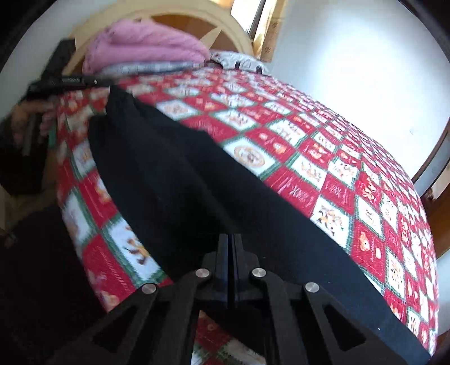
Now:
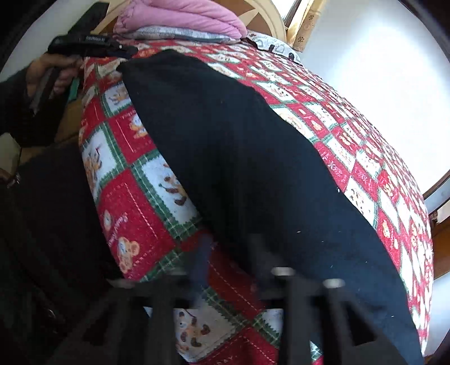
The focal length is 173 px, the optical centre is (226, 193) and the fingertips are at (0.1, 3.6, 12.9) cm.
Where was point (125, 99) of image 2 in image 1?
[90, 159]
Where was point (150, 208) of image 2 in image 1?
[119, 268]
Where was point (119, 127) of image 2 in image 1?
[87, 191]
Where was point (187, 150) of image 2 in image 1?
[143, 212]
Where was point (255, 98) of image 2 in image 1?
[198, 144]
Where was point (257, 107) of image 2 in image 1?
[197, 155]
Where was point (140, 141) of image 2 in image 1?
[105, 205]
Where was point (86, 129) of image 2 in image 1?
[62, 192]
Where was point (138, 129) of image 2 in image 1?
[102, 192]
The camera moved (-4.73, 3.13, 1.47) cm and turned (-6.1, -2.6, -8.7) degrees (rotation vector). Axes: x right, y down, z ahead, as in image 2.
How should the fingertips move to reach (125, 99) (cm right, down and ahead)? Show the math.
Match in image 1: (90, 159)
Lens distortion: too large to triangulate
Depth by eye ≈ 19.9 cm
Right of the camera ≈ -15.2 cm
Down from the camera ≈ -14.2 cm
Offset = (right, down, depth) - fingertips = (-15.2, -14.2, 19.9) - (0.1, 3.6, 12.9) = (-15.3, -17.8, 7.0) cm
Would the fingertips close on that exact spot? no
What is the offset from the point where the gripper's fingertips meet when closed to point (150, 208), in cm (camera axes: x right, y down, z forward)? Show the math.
Match in image 1: (119, 268)
Lens distortion: too large to triangulate
Depth by eye ≈ 13.8 cm
Right of the camera ≈ -6.6 cm
Down from the camera ≈ 1.3 cm
Offset = (right, down, depth) - fingertips = (-6.6, 1.3, 13.8) - (0.1, 3.6, 12.9) = (-6.7, -2.3, 0.9) cm
Would the fingertips close on that exact spot? no
